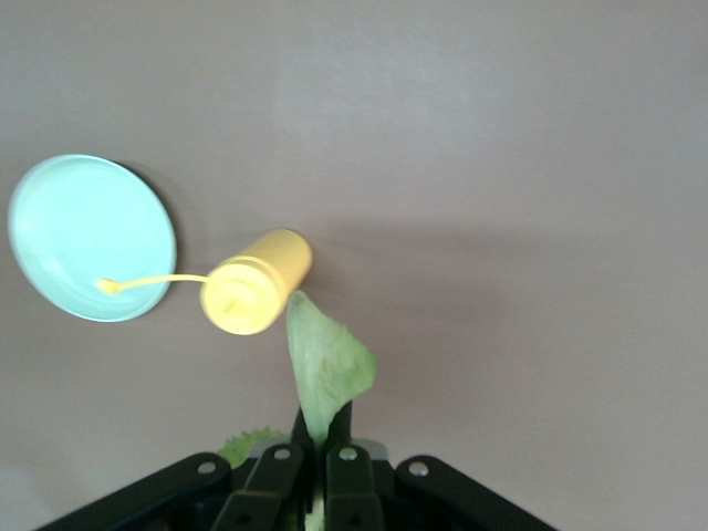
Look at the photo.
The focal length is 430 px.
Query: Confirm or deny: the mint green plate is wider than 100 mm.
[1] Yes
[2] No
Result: 1
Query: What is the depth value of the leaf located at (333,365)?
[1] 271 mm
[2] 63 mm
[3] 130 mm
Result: 3
